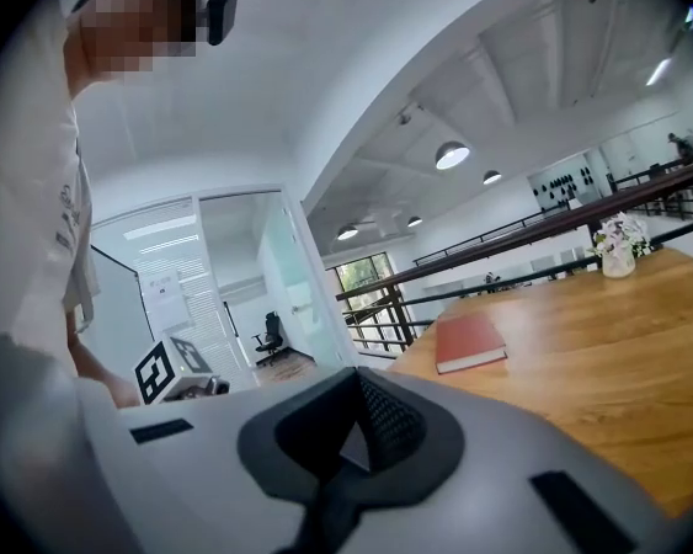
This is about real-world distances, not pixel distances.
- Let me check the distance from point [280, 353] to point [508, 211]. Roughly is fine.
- 7.7 m
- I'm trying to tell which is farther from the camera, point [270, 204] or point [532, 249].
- point [532, 249]
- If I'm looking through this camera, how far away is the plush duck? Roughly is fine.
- can't see any plush duck
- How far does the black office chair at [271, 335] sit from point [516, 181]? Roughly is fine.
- 8.1 m
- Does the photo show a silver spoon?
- no
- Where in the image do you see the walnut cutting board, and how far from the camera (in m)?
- no walnut cutting board in view
